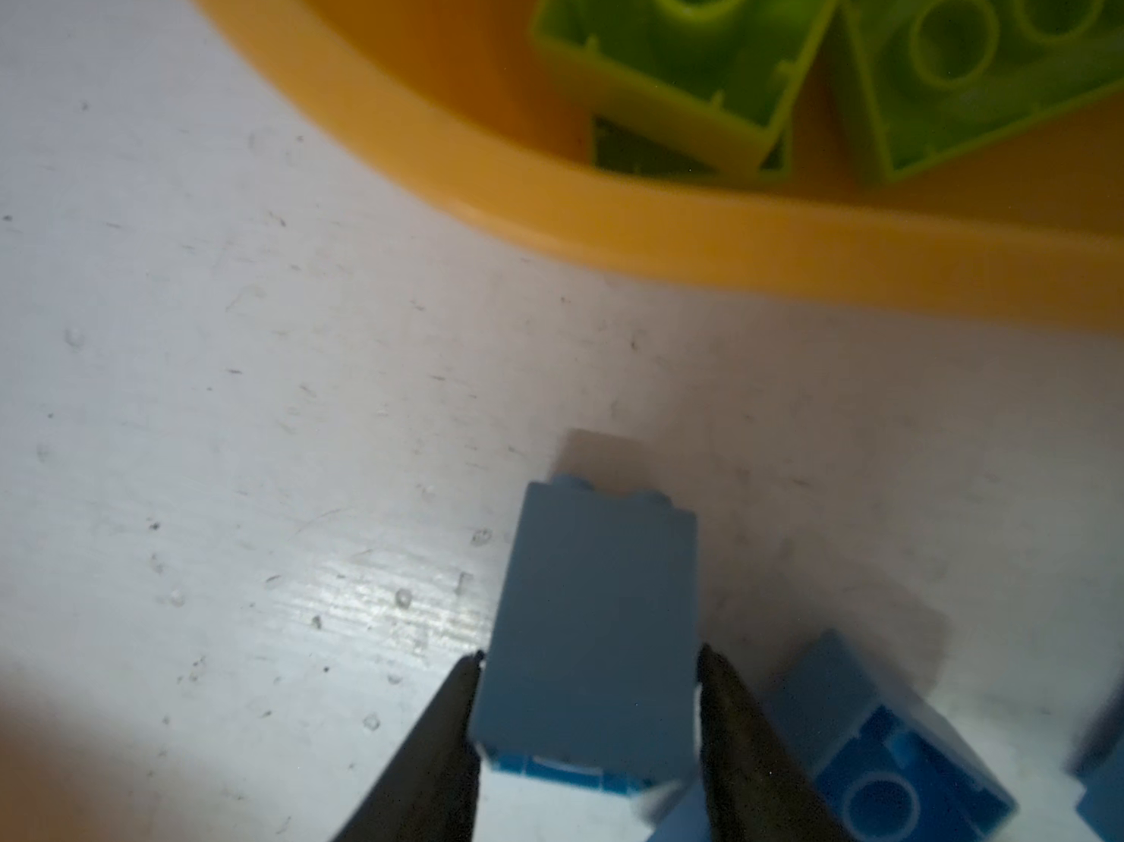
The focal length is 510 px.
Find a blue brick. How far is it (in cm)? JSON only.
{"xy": [582, 714], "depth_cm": 7.5}
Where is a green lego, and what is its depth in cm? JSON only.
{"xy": [982, 38], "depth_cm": 7.8}
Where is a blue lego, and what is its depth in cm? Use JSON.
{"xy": [901, 777], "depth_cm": 8.9}
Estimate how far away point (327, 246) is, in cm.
10.1
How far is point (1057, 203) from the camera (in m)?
0.09
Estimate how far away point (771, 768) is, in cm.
6.6
